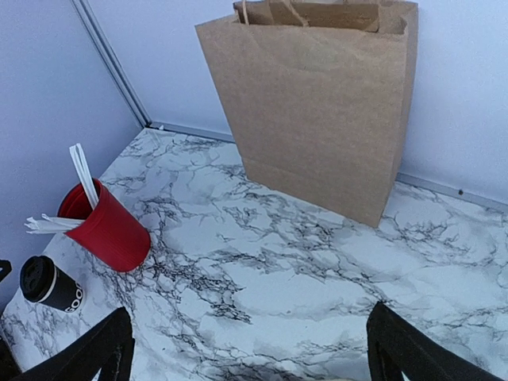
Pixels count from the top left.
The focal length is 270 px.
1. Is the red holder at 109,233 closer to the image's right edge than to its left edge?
no
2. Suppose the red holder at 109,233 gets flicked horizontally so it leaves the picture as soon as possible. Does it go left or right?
left
